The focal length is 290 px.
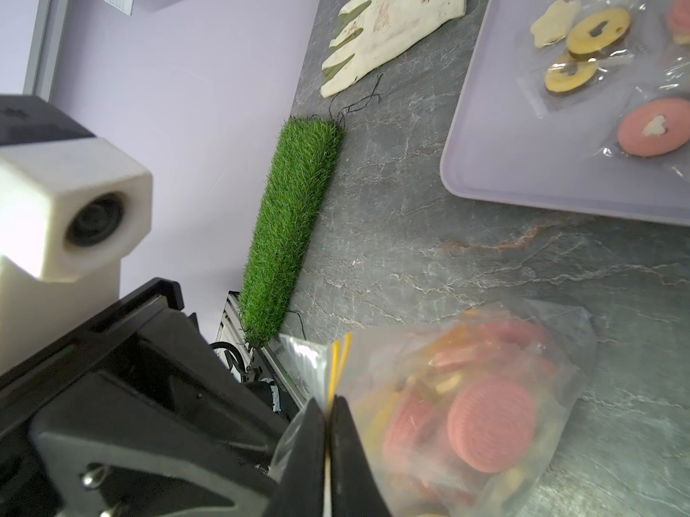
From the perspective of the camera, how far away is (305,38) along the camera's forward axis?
1.988ft

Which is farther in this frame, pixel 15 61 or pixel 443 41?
pixel 15 61

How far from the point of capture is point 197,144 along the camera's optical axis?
55.4 centimetres

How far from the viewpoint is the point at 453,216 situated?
27.9 cm

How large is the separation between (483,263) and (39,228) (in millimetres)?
266

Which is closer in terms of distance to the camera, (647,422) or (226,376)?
(226,376)

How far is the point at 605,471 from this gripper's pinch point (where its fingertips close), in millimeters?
192

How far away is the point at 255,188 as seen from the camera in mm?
641

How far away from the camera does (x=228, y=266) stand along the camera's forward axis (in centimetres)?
66.1

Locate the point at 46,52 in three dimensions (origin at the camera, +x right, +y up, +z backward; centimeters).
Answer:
(-44.1, 28.3, -38.6)

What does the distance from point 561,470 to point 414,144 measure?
0.930ft

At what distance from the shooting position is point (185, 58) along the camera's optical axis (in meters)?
0.507

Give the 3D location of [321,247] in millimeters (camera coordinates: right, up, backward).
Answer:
(-37, 15, -432)

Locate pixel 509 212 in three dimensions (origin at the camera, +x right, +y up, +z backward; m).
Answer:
(0.131, 0.035, -0.244)

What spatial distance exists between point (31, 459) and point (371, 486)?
0.111 metres

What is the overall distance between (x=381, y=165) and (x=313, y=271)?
173mm

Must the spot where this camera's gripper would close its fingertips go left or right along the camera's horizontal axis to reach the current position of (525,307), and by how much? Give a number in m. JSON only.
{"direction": "right", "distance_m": 0.139}

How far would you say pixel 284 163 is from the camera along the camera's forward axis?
1.583 ft

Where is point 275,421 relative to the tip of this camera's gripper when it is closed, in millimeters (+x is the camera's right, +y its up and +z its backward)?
(-21, -13, -20)

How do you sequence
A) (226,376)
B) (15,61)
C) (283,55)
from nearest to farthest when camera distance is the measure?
(226,376) < (15,61) < (283,55)

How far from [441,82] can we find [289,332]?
375 mm

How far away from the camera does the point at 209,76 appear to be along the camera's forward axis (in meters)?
0.534

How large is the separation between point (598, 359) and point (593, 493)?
7.2 cm

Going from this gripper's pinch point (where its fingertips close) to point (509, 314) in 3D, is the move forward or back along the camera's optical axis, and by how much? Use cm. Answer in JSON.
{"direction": "forward", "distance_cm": 13.6}

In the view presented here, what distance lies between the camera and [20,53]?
376 mm

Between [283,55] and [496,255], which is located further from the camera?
[283,55]

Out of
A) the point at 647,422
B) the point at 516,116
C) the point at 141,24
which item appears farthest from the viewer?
the point at 141,24
